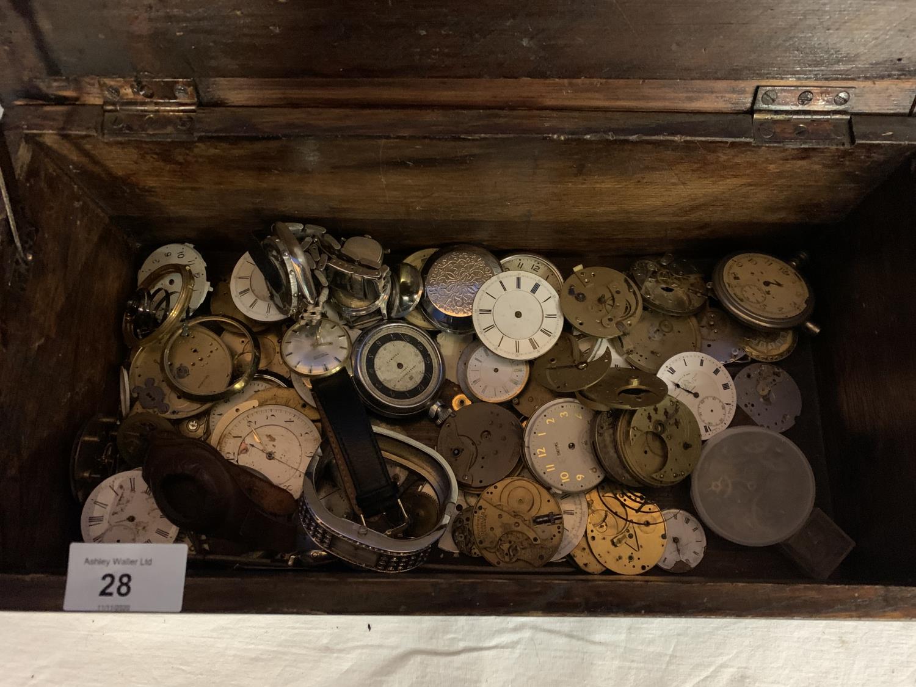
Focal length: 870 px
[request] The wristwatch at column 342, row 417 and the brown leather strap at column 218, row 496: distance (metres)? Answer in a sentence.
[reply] From the wristwatch at column 342, row 417 to the brown leather strap at column 218, row 496 it is 0.06 m.
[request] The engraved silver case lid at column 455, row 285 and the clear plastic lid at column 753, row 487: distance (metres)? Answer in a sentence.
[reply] From the engraved silver case lid at column 455, row 285 to the clear plastic lid at column 753, row 487 it is 0.17 m.
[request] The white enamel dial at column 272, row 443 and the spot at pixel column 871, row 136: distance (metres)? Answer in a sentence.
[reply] From the white enamel dial at column 272, row 443 to the spot at pixel column 871, row 136 it is 0.30 m.
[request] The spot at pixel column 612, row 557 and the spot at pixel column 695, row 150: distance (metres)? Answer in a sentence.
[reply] From the spot at pixel column 612, row 557 to the spot at pixel column 695, row 150 it is 0.19 m.
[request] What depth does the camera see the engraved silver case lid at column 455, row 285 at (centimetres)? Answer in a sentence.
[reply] The engraved silver case lid at column 455, row 285 has a depth from the camera of 44 cm.
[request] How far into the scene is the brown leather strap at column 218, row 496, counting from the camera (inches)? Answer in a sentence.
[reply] The distance between the lens and the brown leather strap at column 218, row 496 is 14 in.
